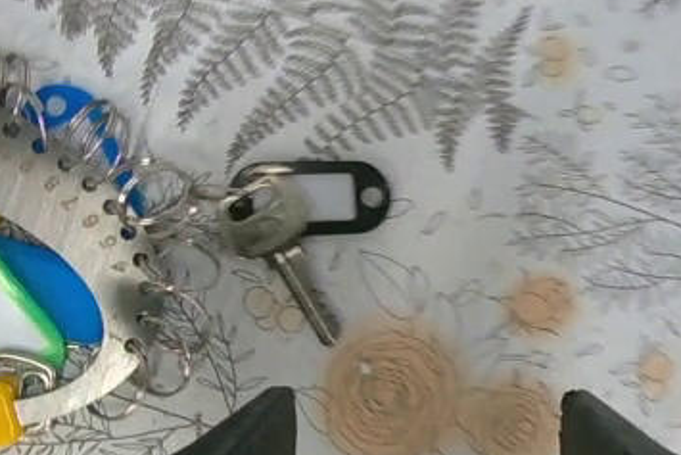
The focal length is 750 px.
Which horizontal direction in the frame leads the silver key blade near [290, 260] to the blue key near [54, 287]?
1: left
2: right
1

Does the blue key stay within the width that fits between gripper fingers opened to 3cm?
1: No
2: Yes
2

